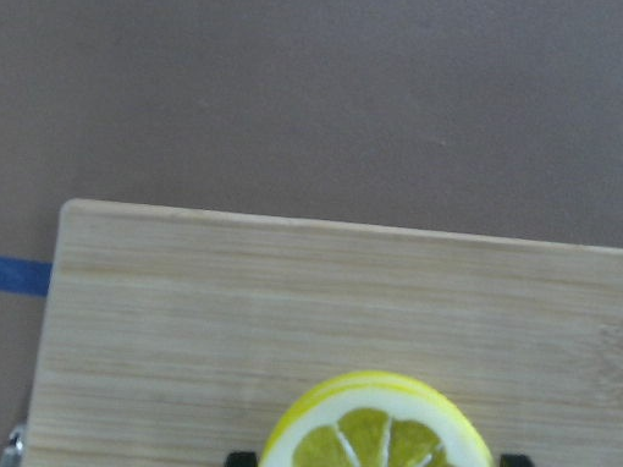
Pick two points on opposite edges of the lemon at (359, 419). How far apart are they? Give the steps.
True size ≈ 4.2 cm
Edge pixels: (281, 419), (466, 419)
Apparent size = 466 - 281 = 185 px
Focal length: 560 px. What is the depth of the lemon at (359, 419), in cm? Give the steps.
Distance from the camera = focal length * true size / apparent size = 560 * 4.2 / 185 = 12.7 cm
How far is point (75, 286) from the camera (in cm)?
15.1
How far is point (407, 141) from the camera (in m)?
0.18
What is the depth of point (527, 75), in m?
0.18
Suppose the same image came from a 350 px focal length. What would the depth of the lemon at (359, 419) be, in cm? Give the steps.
Distance from the camera = focal length * true size / apparent size = 350 * 4.2 / 185 = 7.9 cm
